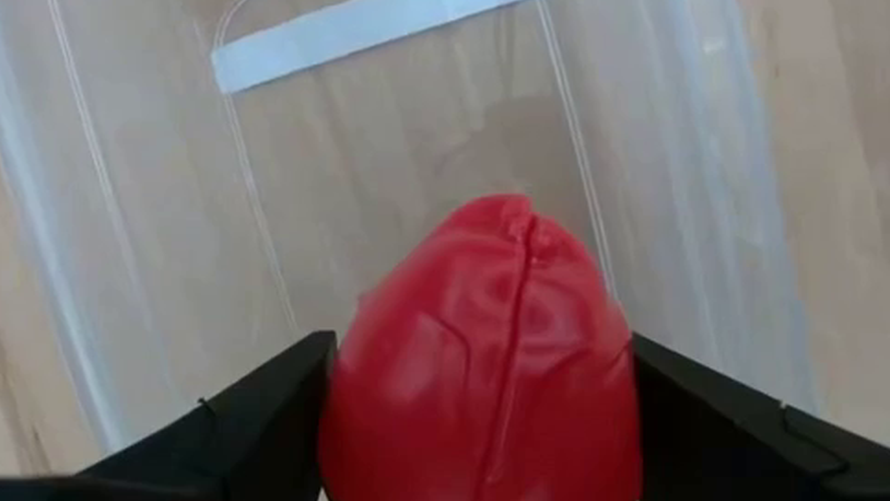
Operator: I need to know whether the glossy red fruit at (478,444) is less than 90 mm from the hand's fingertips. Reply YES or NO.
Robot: YES
